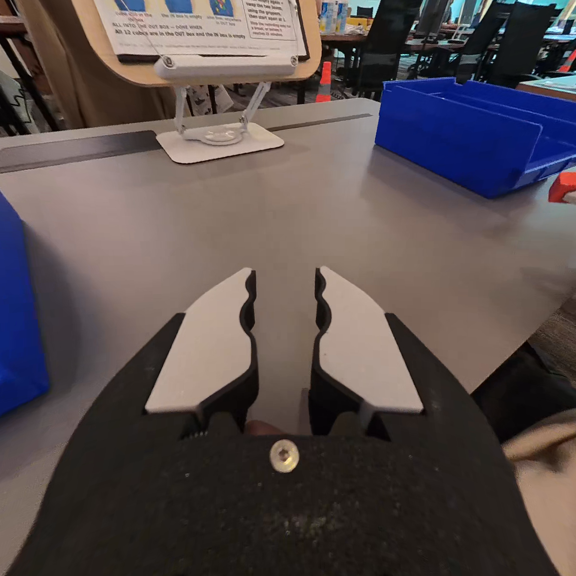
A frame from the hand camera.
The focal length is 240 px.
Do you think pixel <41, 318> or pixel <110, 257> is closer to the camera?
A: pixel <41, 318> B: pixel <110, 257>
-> A
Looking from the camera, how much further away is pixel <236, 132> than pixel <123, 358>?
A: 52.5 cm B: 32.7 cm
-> B
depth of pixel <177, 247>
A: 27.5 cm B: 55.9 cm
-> A
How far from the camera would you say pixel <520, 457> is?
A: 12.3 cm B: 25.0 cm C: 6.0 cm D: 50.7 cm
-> B
